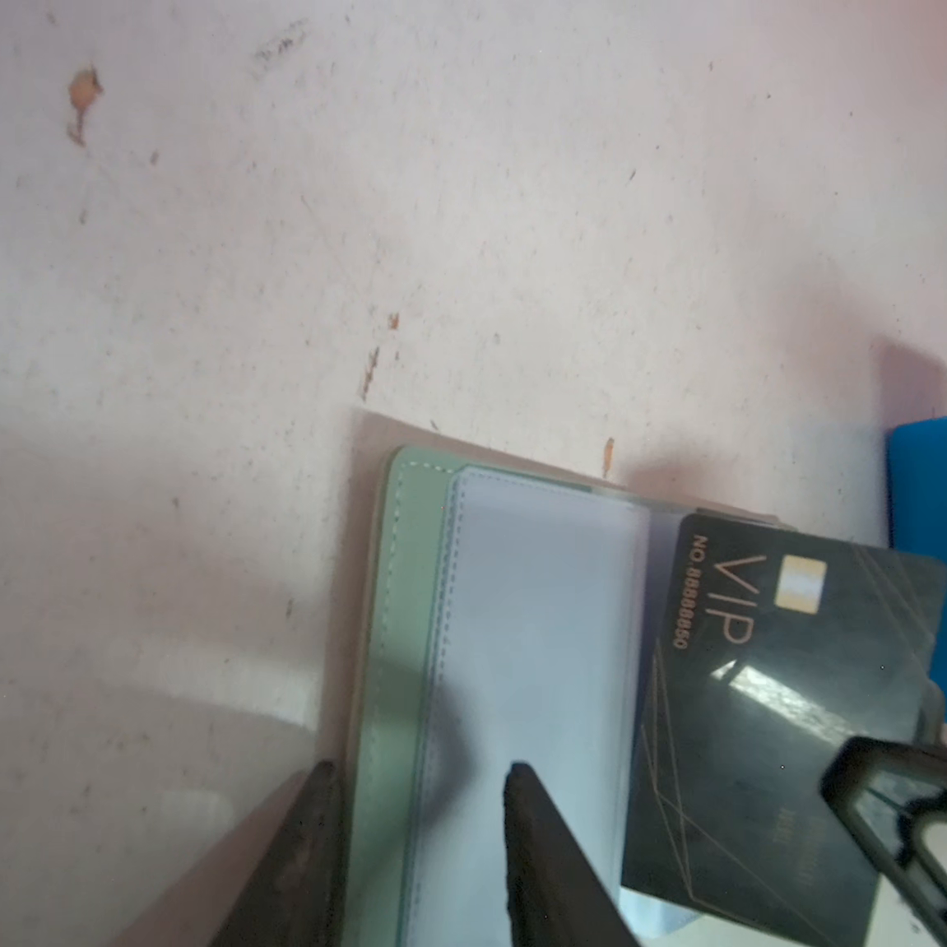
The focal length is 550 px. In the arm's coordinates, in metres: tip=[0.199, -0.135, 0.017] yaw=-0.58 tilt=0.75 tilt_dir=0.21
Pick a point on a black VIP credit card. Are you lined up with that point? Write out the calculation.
Black VIP credit card: at (792, 649)
Going straight down, the gripper lands at: (407, 796)
Error right in the image ≈ 0.082 m
Error up in the image ≈ 0.018 m
Image right, in the arm's axes = (cos(yaw), sin(yaw)) = (cos(-0.58), sin(-0.58)) = (0.836, -0.548)
Image up, in the arm's axes = (-sin(yaw), cos(yaw)) = (0.548, 0.836)
Move = error right × image right + error up × image up = 0.082 × (0.836, -0.548) + 0.018 × (0.548, 0.836) = (0.078, -0.030) m
Target = tip + move = (0.199, -0.135) + (0.078, -0.030) = (0.277, -0.165) m
Distance to move = √(0.078² + (-0.030)²) = 0.084 m
Lined up (within 0.02 m)? 0.084 ≥ 0.02, so no
